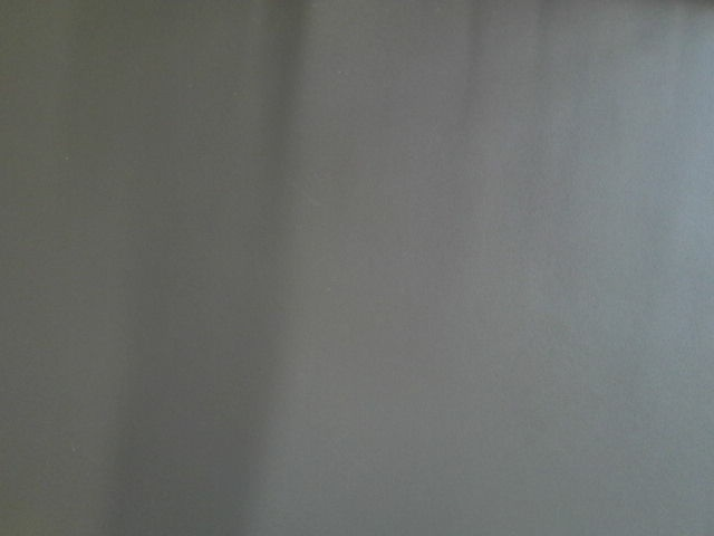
Looking at this photo, what's the depth of the spot at pixel (618, 290)?
A. 0.870 m
B. 0.313 m
C. 0.188 m
D. 0.522 m
B
Can you tell how far the spot at pixel (180, 173) is from the camera?
A. 0.315 m
B. 0.201 m
A
Tell me how far into the scene the spot at pixel (216, 346) sits, measured from the camera.
A. 2.797 m
B. 0.317 m
C. 0.655 m
D. 1.354 m
B
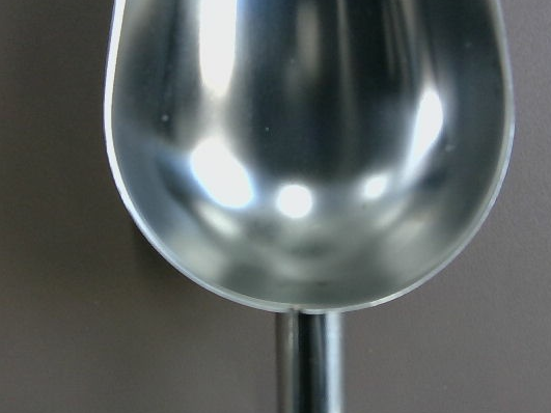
Looking at this photo, what's the depth of the spot at pixel (210, 105)?
A. 0.278 m
B. 0.128 m
B
Can you tell how far the spot at pixel (79, 335) is from the camera?
A. 0.171 m
B. 0.294 m
A
Tell me how far into the scene the spot at pixel (248, 33) sits, measured from the camera.
A. 0.260 m
B. 0.129 m
B
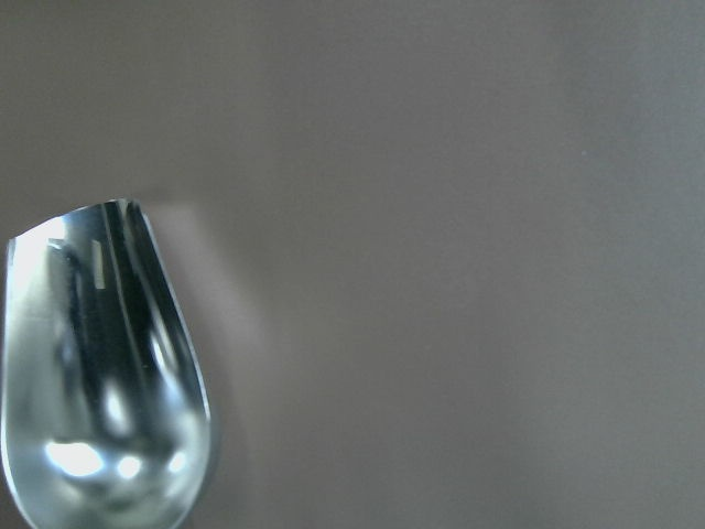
Looking at this photo, what's the depth of the spot at pixel (559, 244)?
A. 0.314 m
B. 0.100 m
C. 0.146 m
D. 0.214 m
D
Can you tell how far the spot at pixel (575, 279) is from the camera?
A. 0.215 m
B. 0.361 m
C. 0.607 m
A
Tell me how far into the scene the spot at pixel (325, 474) sits, measured from the camera.
A. 0.156 m
B. 0.572 m
C. 0.241 m
D. 0.371 m
C
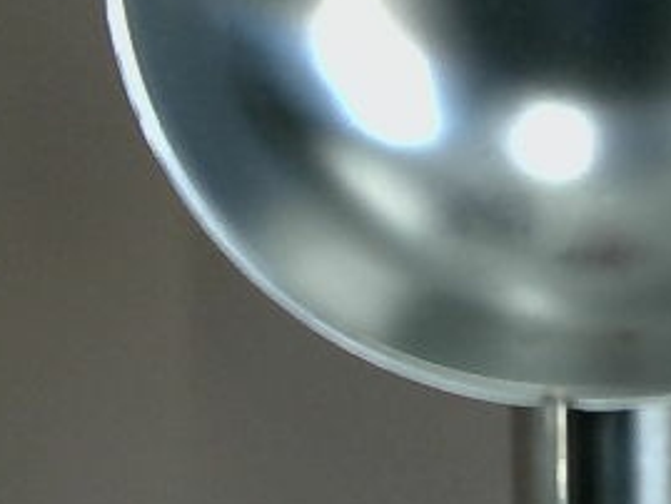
Looking at this photo, what's the depth of the spot at pixel (540, 31)?
A. 0.128 m
B. 0.227 m
A
Can you tell how far the spot at pixel (43, 472) is from the camera?
A. 0.101 m
B. 0.239 m
C. 0.155 m
B
Tell me how far into the scene the spot at pixel (265, 455) sits, measured from the camera.
A. 0.460 m
B. 0.234 m
B
